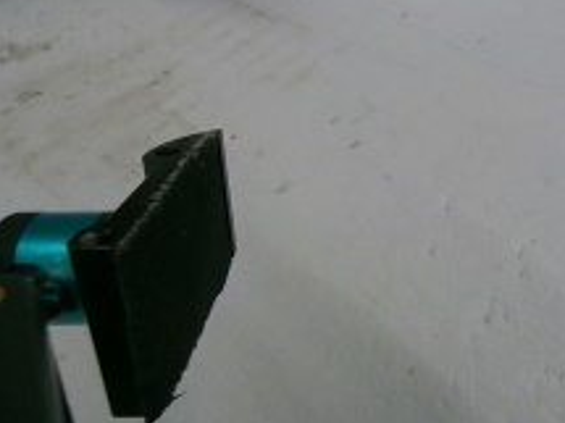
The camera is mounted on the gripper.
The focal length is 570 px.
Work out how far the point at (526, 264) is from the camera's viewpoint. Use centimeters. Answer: 16.6 cm.
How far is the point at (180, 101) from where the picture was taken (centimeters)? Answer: 22.5 cm.
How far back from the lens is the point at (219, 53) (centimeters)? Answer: 24.3 cm.
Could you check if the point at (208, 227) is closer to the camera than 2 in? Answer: Nope.
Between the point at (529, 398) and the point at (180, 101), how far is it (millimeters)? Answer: 160 mm.
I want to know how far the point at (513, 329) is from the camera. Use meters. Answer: 0.153 m.
